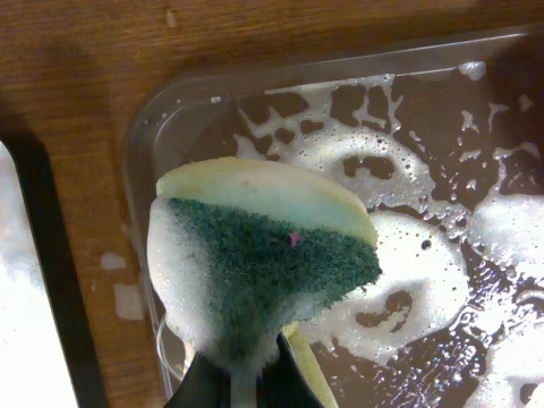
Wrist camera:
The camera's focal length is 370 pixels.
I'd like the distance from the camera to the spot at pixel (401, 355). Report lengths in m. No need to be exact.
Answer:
Looks like 0.24 metres.
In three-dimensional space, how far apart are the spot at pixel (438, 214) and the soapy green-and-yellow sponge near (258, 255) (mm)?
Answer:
approx 180 millimetres
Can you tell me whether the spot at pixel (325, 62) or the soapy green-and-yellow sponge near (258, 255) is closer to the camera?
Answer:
Looks like the soapy green-and-yellow sponge near (258, 255).
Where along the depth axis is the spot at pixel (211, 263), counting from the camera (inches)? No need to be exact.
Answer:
About 3 inches from the camera.
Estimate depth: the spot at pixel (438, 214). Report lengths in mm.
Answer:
About 223 millimetres from the camera.
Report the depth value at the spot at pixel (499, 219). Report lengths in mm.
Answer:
The camera is 225 millimetres from the spot at pixel (499, 219).
